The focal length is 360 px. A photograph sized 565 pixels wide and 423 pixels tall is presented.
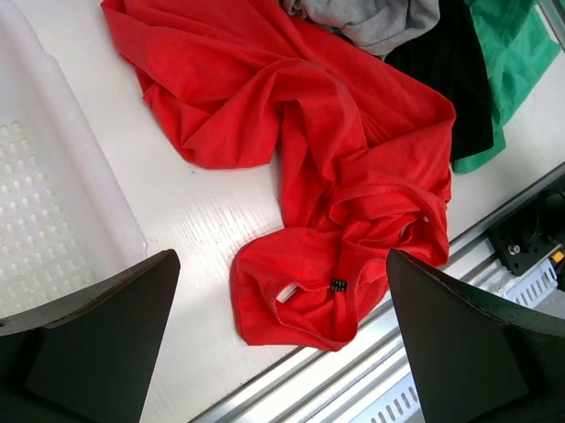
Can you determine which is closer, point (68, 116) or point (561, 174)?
point (68, 116)

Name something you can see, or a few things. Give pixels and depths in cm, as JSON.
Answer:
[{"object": "red cloth", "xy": [357, 174], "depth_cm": 34.3}]

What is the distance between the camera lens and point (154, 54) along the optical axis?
1.056ft

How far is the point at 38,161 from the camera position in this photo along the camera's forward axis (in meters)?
0.31

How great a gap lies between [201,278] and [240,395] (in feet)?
0.38

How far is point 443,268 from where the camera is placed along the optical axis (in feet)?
1.38

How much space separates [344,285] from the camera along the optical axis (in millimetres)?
349

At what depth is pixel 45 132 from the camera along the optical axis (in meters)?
0.29

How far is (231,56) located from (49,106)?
0.16 m

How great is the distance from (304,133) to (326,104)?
0.04m

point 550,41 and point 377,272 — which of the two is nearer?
point 377,272

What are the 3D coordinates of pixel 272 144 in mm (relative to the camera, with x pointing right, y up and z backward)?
(-9, 66, -357)

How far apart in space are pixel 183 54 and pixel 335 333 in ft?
0.98

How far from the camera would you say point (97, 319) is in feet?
0.29

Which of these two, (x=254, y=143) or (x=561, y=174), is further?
(x=561, y=174)

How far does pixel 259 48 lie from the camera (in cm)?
34.1

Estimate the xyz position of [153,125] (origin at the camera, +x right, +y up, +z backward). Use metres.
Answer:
(-0.124, 0.083, -0.347)

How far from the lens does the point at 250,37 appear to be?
0.35 metres
